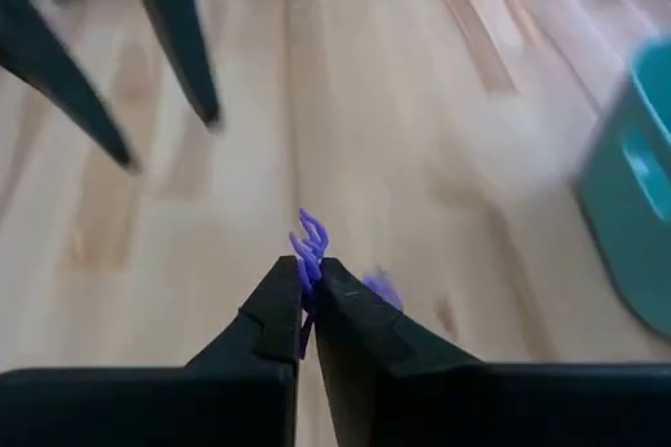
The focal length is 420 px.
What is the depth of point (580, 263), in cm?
22.5
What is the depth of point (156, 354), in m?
0.212
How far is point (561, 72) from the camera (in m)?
0.313
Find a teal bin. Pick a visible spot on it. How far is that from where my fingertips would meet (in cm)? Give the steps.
Where the fingertips would meet: at (316, 283), depth ~ 10.9 cm
Teal bin: at (637, 176), depth ~ 19.0 cm
Forward = object depth - fingertip depth = 19.0 - 10.9 = 8.1 cm
Right of the fingertips ~ 15.4 cm
Down from the fingertips ~ -3.4 cm
Total distance = sqrt(forward**2 + right**2 + down**2) = sqrt(8.1**2 + 15.4**2 + (-3.4)**2) = 17.7 cm
